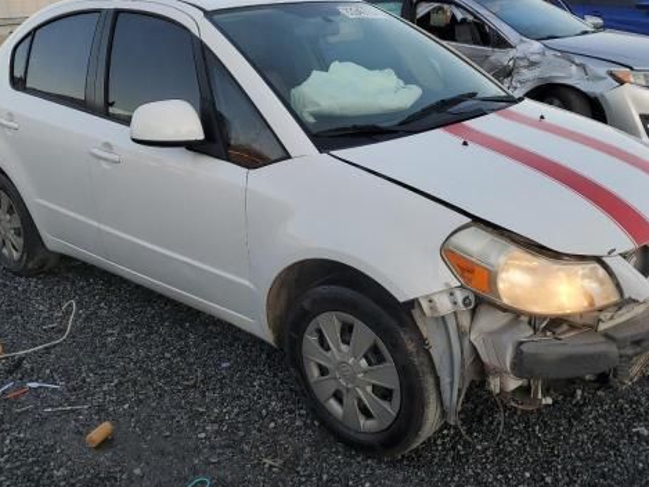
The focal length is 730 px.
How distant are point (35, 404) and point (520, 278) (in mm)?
2179

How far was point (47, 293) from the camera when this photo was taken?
4.32 metres

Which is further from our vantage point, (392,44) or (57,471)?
(392,44)

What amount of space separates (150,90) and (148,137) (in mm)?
512

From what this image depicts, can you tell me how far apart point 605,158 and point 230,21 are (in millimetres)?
1702

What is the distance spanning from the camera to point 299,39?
330 cm

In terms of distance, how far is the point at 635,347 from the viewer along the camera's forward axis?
241cm

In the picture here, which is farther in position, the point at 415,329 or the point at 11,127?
the point at 11,127

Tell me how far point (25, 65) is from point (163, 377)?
2.05 meters

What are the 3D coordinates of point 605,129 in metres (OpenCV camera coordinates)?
(1.30, -0.53, 3.37)

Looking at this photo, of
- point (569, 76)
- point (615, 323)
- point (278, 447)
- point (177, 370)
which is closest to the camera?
point (615, 323)

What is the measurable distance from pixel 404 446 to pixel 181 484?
826mm

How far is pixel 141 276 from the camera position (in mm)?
3538

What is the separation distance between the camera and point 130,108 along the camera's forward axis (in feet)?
11.1

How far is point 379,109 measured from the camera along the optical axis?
308cm

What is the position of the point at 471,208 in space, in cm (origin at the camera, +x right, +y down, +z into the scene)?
(49, -12, 243)

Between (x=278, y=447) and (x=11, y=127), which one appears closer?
(x=278, y=447)

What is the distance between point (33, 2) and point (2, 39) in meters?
1.48

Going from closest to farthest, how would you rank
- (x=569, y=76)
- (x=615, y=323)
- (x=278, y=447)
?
(x=615, y=323) < (x=278, y=447) < (x=569, y=76)

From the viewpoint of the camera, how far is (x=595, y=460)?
271 cm

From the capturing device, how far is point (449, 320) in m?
2.41

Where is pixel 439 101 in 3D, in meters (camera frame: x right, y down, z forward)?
(0.52, -0.65, 3.31)

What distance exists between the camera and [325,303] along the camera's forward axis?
2.64 m
